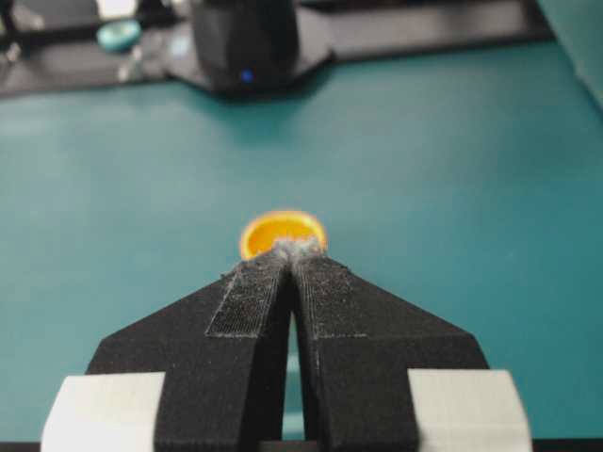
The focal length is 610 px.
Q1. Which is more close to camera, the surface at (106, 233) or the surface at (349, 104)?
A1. I'd say the surface at (106, 233).

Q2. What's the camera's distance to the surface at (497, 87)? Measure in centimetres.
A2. Close to 67.0 cm.

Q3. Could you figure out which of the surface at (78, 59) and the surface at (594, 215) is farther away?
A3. The more distant is the surface at (78, 59).

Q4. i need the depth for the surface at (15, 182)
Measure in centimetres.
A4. It's roughly 59.9 cm from the lens.

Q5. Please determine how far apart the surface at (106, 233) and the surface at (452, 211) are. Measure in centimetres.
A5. Looks like 30.3 cm.

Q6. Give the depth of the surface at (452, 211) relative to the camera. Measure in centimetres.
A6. It's roughly 53.2 cm from the lens.

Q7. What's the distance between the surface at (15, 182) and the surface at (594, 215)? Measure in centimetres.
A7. My estimate is 53.4 cm.

